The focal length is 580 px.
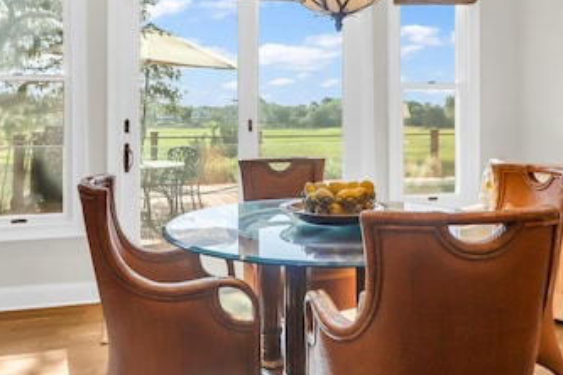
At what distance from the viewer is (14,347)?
3.12m

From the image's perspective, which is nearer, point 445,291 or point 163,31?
point 445,291

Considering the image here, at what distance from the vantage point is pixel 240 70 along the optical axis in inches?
156

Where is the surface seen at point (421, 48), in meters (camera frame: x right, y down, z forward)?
(1.09, -1.09, 4.40)

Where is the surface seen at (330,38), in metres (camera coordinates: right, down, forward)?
(0.36, -1.10, 4.15)

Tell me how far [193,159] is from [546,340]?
2.46 metres

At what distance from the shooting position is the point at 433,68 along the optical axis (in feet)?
14.6

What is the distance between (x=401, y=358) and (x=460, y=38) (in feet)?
12.2

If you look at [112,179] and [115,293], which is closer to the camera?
[115,293]

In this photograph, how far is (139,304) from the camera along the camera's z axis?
6.03 feet

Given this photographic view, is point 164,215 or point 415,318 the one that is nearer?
point 415,318

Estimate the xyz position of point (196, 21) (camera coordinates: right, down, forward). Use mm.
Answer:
(-573, -1134, 3858)

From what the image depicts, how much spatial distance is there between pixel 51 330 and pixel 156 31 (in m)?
1.93

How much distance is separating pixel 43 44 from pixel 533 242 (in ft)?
10.6

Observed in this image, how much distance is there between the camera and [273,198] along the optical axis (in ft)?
10.6

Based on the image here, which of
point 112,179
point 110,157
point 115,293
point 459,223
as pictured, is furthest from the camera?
point 110,157

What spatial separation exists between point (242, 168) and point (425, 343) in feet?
6.72

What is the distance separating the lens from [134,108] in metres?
3.75

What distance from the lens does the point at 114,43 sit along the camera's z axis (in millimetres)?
3637

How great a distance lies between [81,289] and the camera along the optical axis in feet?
12.4

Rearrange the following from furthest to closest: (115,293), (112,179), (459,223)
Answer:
1. (112,179)
2. (115,293)
3. (459,223)

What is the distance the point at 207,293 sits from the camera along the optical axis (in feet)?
6.17

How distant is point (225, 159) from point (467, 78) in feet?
6.68
